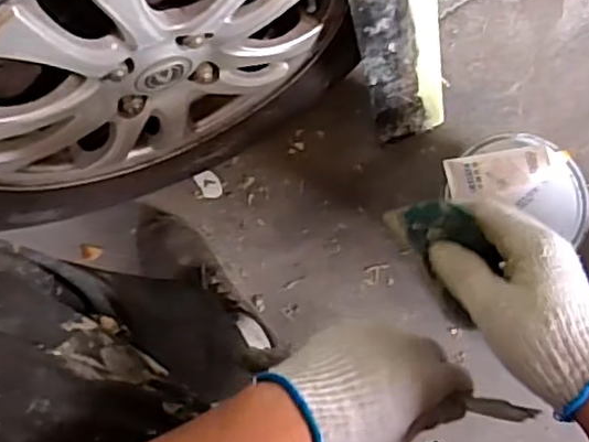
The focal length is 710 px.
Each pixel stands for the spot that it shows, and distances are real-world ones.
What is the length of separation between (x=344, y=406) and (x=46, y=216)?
0.472 metres

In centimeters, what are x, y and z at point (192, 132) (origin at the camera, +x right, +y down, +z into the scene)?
(-11.0, -9.9, 80.7)

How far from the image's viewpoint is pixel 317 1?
2.198 feet

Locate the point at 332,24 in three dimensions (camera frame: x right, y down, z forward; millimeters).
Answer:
(40, -199, 709)

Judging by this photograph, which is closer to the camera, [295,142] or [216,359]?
[216,359]

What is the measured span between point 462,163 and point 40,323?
1.427 feet

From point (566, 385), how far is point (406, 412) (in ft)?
0.334

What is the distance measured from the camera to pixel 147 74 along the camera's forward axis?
2.057 feet

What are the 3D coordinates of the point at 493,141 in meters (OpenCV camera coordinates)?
(0.212, -0.085, 0.727)

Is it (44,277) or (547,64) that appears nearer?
(44,277)

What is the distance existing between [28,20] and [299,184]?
43.5cm

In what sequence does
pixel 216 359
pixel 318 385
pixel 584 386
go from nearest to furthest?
pixel 584 386 → pixel 318 385 → pixel 216 359

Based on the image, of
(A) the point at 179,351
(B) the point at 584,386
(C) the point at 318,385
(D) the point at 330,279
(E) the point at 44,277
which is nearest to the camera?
(B) the point at 584,386

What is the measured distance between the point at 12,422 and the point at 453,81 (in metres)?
0.663

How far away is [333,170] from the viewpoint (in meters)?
0.884

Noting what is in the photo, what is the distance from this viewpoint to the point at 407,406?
422 mm

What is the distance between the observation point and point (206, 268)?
2.639ft

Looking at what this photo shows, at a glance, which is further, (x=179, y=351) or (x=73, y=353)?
(x=179, y=351)

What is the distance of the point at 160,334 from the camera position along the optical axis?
21.29 inches

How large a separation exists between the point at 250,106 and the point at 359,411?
0.468 metres

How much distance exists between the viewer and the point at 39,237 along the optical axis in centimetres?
87.9

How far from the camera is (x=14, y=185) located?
27.48 inches

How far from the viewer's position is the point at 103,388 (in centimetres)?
42.6
